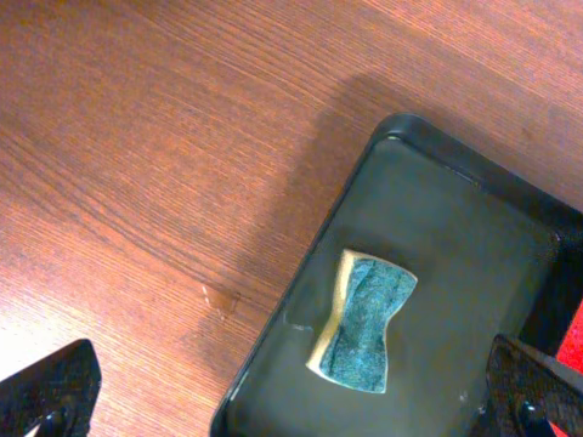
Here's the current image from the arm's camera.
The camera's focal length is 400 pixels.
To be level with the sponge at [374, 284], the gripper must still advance 15.9 cm.
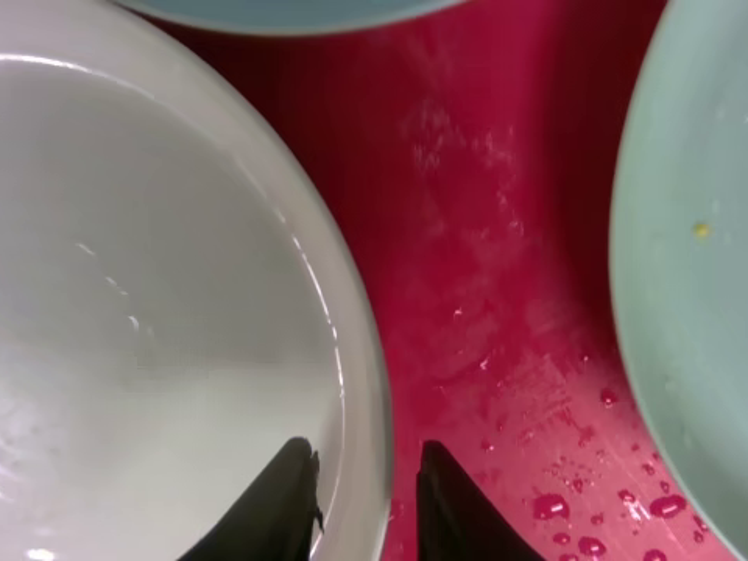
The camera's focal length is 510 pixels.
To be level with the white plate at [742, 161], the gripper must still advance 2.7 cm.
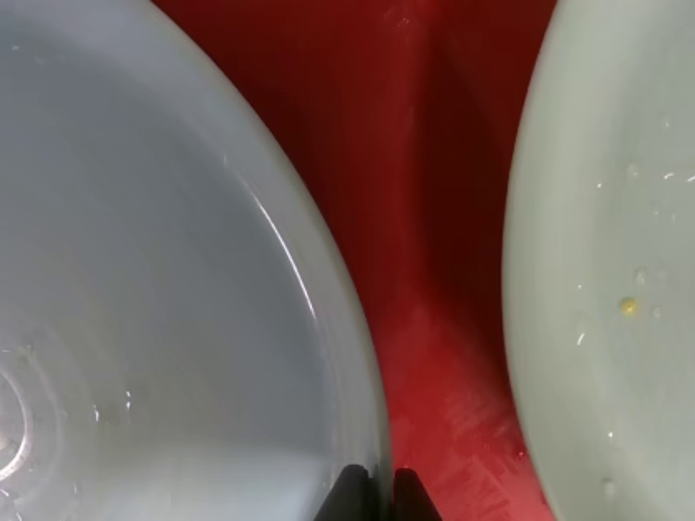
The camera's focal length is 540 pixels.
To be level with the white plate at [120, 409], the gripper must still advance 1.7 cm.
